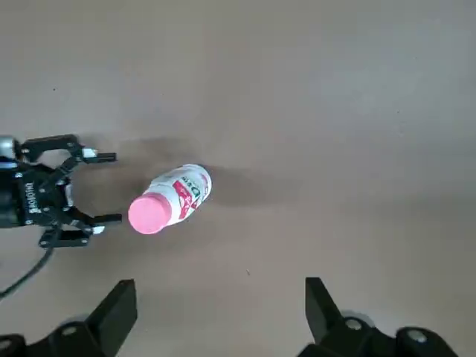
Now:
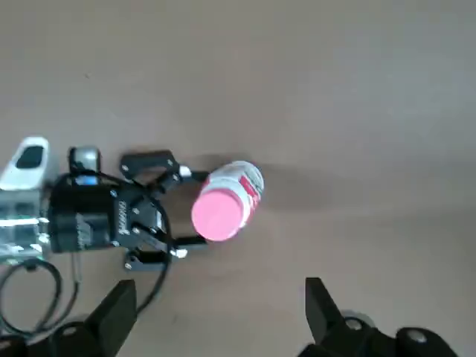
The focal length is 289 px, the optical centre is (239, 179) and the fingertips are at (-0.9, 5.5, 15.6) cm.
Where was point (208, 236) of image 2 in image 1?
[139, 230]
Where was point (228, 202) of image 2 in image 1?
[155, 205]
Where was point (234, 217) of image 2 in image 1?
[160, 217]
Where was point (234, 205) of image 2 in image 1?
[160, 207]
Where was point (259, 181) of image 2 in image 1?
[201, 183]
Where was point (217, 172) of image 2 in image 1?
[160, 177]
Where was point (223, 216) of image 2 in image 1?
[150, 216]
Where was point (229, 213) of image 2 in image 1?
[155, 214]
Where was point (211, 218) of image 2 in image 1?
[142, 217]
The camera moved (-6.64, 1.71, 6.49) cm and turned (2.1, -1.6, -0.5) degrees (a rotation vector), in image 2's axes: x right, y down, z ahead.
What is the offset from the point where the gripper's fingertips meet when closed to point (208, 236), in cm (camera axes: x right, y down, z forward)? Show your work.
In image 1: (139, 230)
Lens distortion: small
Without the rotation = (139, 230) rotated by (-2.1, 1.6, 0.5) degrees = (147, 240)
Shift in x = 147 − 208 = -61 px
Pixels from centre = 147 − 239 = -92 px
Depth = (focal length × move right − pixels from centre × move ahead) ÷ shift = (289 × (-6.64) − (-92) × 6.49) ÷ (-61) = (-1918.96 − (-597.08)) ÷ (-61) = -1321.88 ÷ (-61) = 21.7 cm
Right of the camera = (x − centre x) × depth ÷ focal length = (208 − 239) × 21.7 ÷ 289 = -2.3 cm
Down from the camera = (y − centre y) × depth ÷ focal length = (236 − 179) × 21.7 ÷ 289 = 4.3 cm
From the fingertips = (right, down, depth) − fingertips = (-2.3, 4.3, 21.7) − (-0.9, 5.5, 15.6) = (-1.4, -1.2, 6.1) cm
Is that point where the fingertips would close? no
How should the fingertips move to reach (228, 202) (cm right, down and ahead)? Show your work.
In image 1: (155, 205)
Lens distortion: small
Without the rotation = (155, 205) rotated by (-2.1, 1.6, 0.5) degrees = (163, 215)
Shift in x = 163 − 228 = -65 px
Pixels from centre = 163 − 239 = -76 px
Depth = (focal length × move right − pixels from centre × move ahead) ÷ shift = (289 × (-6.64) − (-76) × 6.49) ÷ (-65) = (-1918.96 − (-493.24)) ÷ (-65) = -1425.72 ÷ (-65) = 21.9 cm
Right of the camera = (x − centre x) × depth ÷ focal length = (228 − 239) × 21.9 ÷ 289 = -0.8 cm
Down from the camera = (y − centre y) × depth ÷ focal length = (202 − 179) × 21.9 ÷ 289 = 1.7 cm
From the fingertips = (right, down, depth) − fingertips = (-0.8, 1.7, 21.9) − (-0.9, 5.5, 15.6) = (0.1, -3.8, 6.3) cm
Is that point where the fingertips would close? no
